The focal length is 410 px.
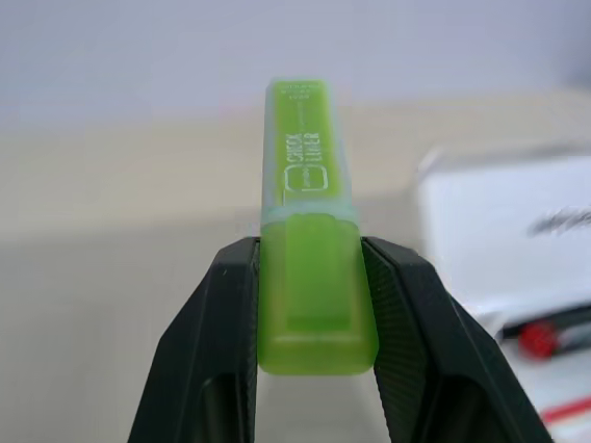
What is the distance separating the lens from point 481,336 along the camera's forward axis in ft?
0.212

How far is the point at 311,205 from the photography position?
105 mm

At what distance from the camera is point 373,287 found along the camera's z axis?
0.282 feet

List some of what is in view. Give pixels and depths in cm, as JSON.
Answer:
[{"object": "light-green highlighter", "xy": [310, 276], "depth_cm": 8.9}]

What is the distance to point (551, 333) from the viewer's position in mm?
203

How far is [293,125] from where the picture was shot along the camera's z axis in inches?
5.26

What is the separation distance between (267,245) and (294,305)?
19 mm

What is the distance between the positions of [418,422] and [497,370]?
0.015 metres

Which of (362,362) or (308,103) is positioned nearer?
(362,362)

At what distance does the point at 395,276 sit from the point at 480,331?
0.055 ft

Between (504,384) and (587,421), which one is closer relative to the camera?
(504,384)

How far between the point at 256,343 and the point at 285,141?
69mm

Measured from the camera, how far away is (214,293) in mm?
71

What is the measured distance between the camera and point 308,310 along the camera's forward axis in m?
0.083

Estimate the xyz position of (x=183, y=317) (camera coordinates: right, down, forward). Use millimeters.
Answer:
(-19, 16, 68)

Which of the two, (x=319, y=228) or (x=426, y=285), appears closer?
(x=426, y=285)

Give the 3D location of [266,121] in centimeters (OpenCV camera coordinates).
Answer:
(-1.0, -3.5, 14.1)

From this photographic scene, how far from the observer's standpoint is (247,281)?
7.5cm
